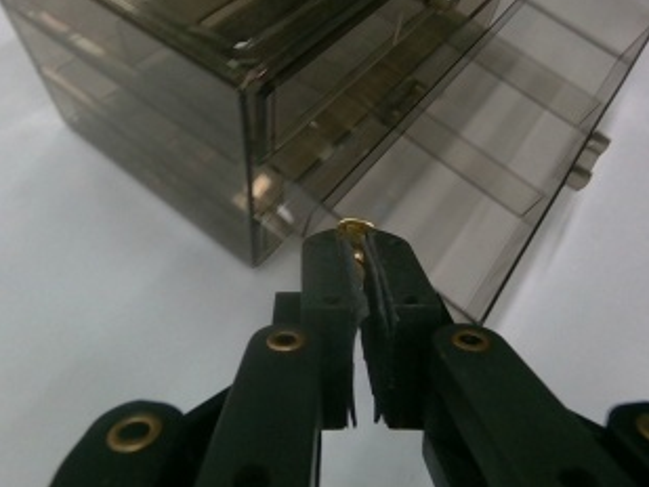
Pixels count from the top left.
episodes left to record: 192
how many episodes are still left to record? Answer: there are 192 episodes left to record.
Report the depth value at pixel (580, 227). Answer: roughly 9.3 in
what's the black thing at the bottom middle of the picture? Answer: that's the gripper, with its two jaws nearly closed.
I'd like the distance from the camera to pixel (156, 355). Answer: roughly 7.0 in
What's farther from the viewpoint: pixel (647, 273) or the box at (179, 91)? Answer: pixel (647, 273)
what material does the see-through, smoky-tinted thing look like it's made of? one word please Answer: plastic
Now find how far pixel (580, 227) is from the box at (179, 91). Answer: roughly 8.1 in
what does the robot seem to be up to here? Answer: it seems to be moving a small gold-coloured item into or out of an open drawer.
